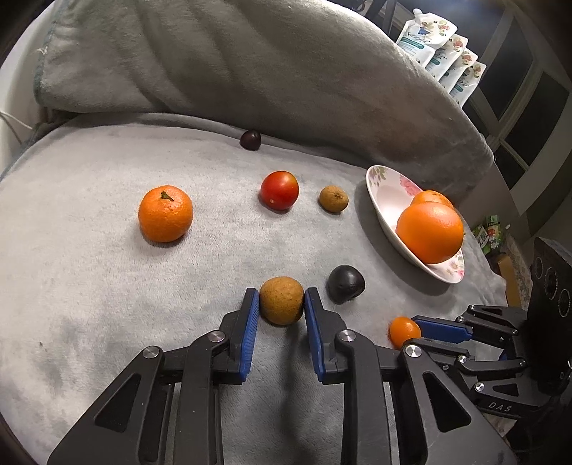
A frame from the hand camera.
Which one, the mandarin at (165, 214) or the brown round fruit at (281, 304), is not the leftmost of the two? The brown round fruit.
A shout from the camera bounces off each object. Which of the red tomato at (279, 190) or the mandarin at (165, 214) sends its echo back quicker? The mandarin.
In the picture, if the brown round fruit at (281, 304) slid a little to the left, would the sideways gap between the brown round fruit at (281, 304) and the mandarin at (165, 214) widen? No.
A curtain is raised over the photo from its bottom edge. Which of the mandarin at (165, 214) or the brown round fruit at (281, 304) gets covered first? The brown round fruit.
If a sensor reports each object's distance from the lens in meters, which reading would be higher, the mandarin at (165, 214) or the red tomato at (279, 190)? The red tomato.
